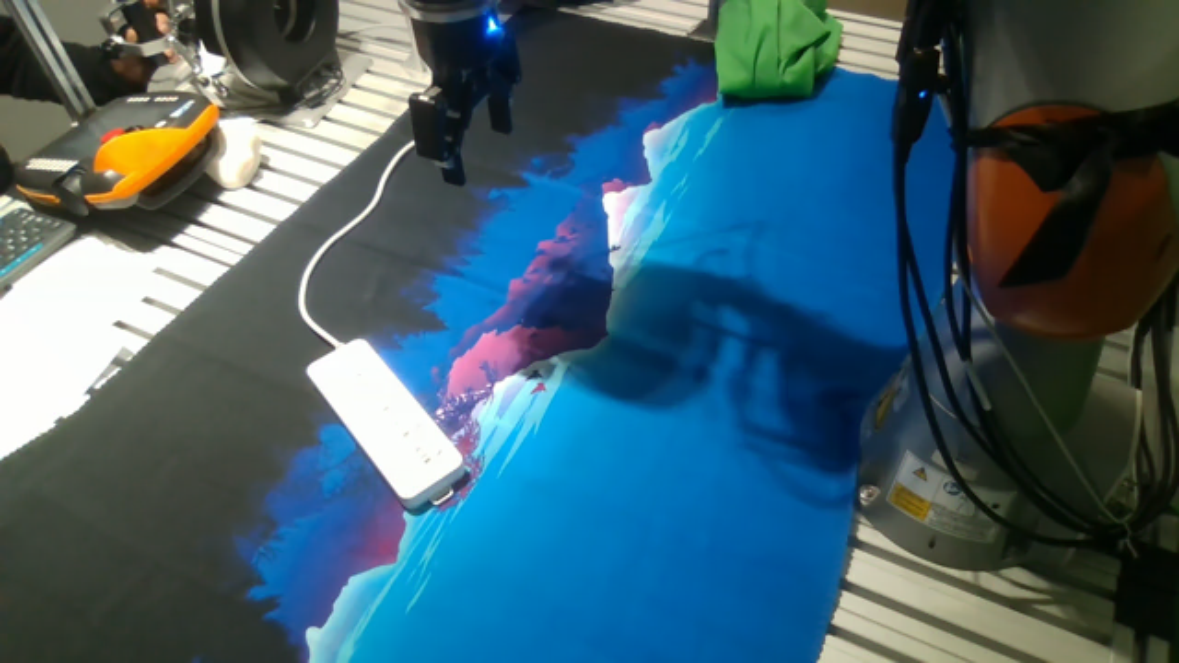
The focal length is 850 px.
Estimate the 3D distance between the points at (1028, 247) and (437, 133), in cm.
47.4
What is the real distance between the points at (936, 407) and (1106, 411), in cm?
12.2
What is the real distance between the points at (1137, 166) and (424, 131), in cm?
53.0
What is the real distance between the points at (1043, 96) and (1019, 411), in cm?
27.5
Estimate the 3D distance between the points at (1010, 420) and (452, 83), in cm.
53.2
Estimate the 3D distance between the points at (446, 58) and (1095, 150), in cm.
49.0
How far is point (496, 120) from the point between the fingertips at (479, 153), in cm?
4.4
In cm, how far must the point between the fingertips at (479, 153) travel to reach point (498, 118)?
4.4
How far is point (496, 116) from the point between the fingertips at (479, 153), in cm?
4.5
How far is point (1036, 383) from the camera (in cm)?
64.5
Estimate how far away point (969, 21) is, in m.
0.492
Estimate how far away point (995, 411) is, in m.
0.652
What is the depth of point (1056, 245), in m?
0.481
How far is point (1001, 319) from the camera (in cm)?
52.6
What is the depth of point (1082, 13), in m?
0.440
